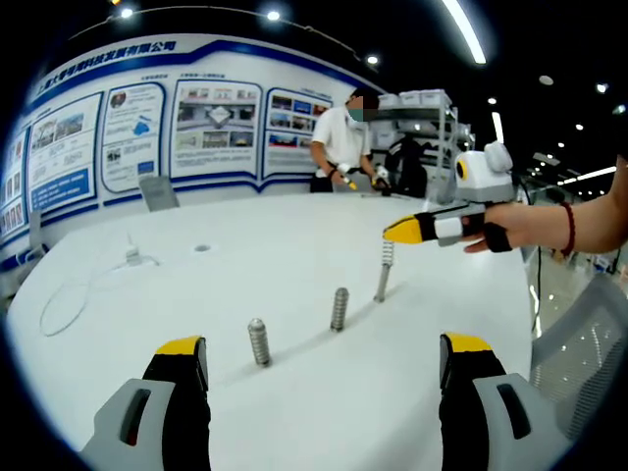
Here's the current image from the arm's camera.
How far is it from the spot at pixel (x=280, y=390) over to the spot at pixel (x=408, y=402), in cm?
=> 12.0 centimetres
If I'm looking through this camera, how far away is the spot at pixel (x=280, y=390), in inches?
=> About 6.0 inches from the camera.
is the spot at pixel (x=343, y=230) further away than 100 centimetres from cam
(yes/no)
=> No
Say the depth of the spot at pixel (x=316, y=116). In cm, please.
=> Maybe 238.1 centimetres.
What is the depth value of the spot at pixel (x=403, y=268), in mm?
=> 398 millimetres.
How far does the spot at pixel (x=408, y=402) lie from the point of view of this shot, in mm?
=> Roughly 134 millimetres.
